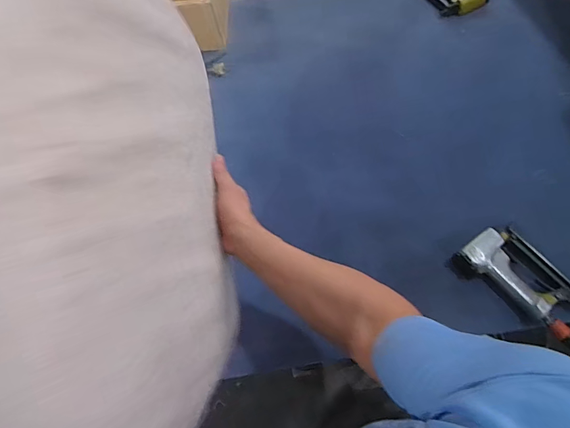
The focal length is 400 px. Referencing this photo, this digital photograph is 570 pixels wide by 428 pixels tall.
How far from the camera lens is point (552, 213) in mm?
964

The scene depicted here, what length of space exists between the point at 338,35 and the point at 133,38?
74.2 cm

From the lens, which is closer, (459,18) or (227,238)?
(227,238)

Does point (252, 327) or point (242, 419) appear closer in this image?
point (252, 327)

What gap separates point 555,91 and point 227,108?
764mm

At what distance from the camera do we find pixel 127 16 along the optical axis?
355mm

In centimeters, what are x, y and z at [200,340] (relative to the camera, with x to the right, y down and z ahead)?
(-9.4, 14.2, 45.5)

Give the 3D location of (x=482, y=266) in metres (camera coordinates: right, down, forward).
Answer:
(0.348, 0.092, 0.670)

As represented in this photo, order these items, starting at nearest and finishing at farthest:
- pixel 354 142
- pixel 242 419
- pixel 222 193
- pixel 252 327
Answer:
pixel 222 193
pixel 252 327
pixel 354 142
pixel 242 419

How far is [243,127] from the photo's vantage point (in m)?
0.920

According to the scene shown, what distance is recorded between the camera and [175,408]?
0.367 m

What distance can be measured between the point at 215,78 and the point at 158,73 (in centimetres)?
60.1

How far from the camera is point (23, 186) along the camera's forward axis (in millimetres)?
230

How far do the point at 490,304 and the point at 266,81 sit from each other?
0.673m

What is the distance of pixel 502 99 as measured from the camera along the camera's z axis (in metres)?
0.912

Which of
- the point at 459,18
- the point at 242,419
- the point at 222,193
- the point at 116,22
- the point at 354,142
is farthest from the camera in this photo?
the point at 242,419

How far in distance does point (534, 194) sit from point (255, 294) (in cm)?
75.8

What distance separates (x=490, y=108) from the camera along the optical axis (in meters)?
0.936

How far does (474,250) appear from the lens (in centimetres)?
67.2

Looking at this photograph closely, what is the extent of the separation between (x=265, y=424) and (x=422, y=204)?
90.0 centimetres

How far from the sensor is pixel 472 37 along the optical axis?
956 mm

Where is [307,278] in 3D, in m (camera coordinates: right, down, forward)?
(0.029, 0.082, 0.506)

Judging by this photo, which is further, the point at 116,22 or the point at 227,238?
the point at 227,238
